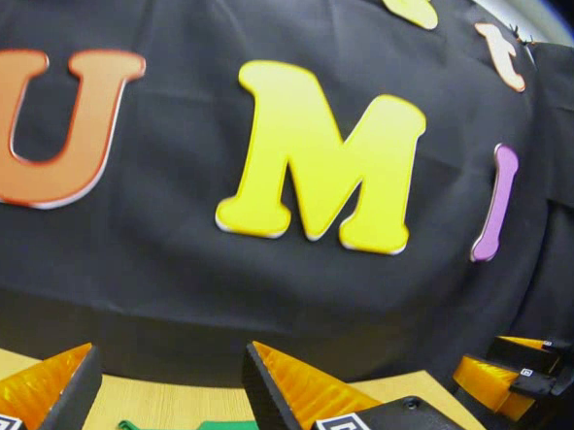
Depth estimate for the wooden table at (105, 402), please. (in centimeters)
~34.7cm.
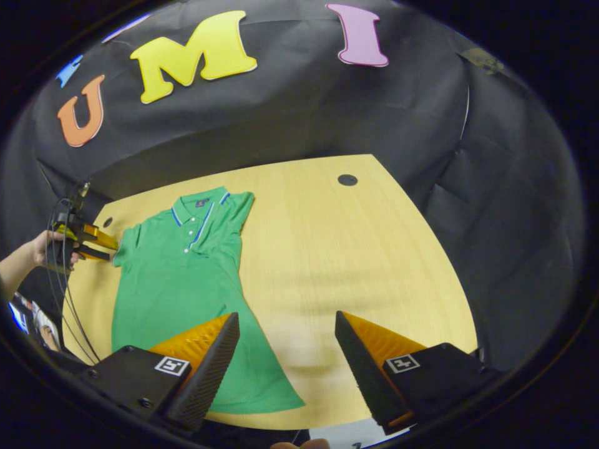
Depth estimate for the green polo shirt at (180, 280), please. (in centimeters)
~32.8cm.
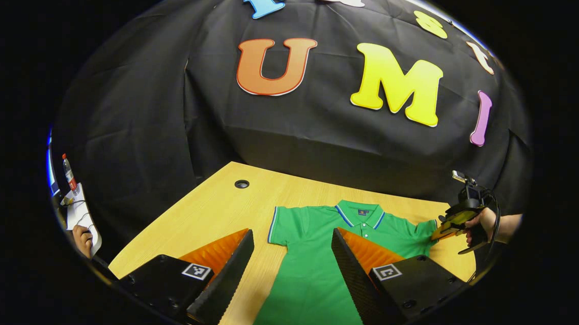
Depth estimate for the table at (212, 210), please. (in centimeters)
~41.1cm.
